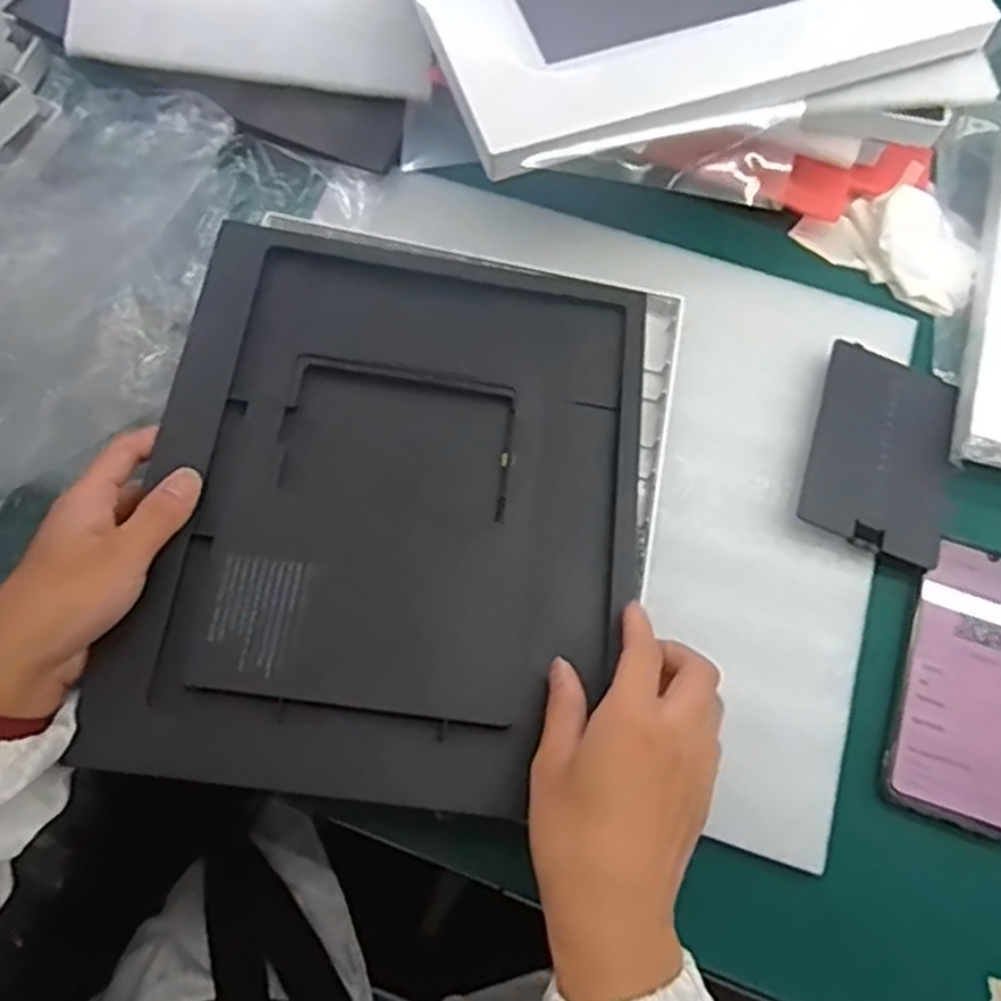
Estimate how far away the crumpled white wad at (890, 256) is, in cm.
53.9
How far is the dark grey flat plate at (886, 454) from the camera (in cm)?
47.8
